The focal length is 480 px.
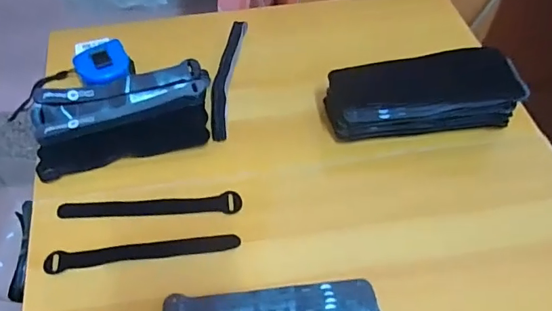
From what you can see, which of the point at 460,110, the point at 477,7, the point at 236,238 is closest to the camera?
the point at 236,238

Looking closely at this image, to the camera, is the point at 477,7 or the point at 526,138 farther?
the point at 477,7

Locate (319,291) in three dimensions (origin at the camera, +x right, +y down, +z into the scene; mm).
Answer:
(40, 132, 469)

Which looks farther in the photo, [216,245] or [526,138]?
[526,138]

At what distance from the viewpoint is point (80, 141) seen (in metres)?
0.575

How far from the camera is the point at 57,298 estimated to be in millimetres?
443

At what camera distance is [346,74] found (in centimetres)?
57.2

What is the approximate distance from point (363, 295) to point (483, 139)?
0.857 ft

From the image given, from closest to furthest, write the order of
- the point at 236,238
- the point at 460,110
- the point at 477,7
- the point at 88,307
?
the point at 88,307
the point at 236,238
the point at 460,110
the point at 477,7

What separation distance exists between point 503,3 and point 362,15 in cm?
32.7

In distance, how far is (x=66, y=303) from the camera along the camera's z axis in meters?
0.442

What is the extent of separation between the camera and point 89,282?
45.7 centimetres

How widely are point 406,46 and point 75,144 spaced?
453mm

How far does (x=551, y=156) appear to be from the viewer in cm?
58.7

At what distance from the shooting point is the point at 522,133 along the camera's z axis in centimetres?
60.2

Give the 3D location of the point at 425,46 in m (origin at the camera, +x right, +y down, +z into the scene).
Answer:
(0.193, -0.143, 0.668)

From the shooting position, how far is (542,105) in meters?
0.912

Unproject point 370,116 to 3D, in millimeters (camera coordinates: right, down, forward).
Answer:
(102, -42, 548)

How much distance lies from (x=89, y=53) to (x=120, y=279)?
0.302 meters

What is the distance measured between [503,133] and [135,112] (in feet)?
1.425

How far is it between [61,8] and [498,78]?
133.5 cm

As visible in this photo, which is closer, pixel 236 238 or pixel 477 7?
pixel 236 238

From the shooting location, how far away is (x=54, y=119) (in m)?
0.533
